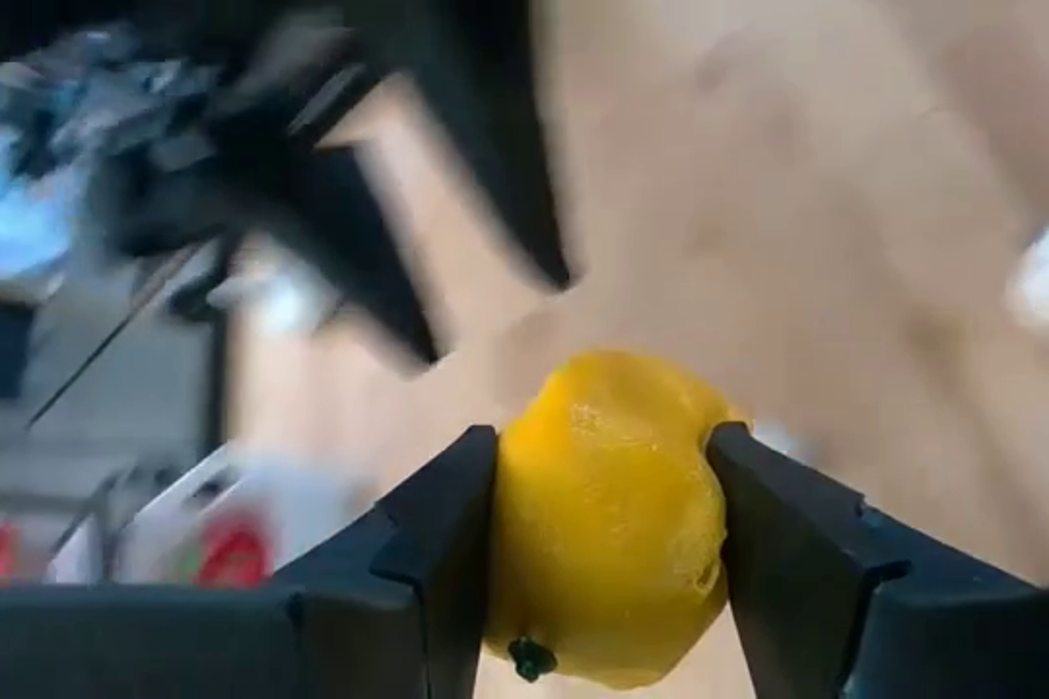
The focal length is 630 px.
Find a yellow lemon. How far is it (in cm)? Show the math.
Location: (609, 515)
Edges: (494, 508), (726, 529)
Size in the image = √((726 - 494)² + (529 - 508)²) = 233 px
Actual size ≈ 3.3 cm
Distance from the camera = focal length × actual size / size in the image = 630 × 3.3 / 233 = 8.9 cm
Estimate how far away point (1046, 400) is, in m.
0.187
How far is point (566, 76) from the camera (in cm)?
36.9
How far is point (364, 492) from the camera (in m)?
0.391
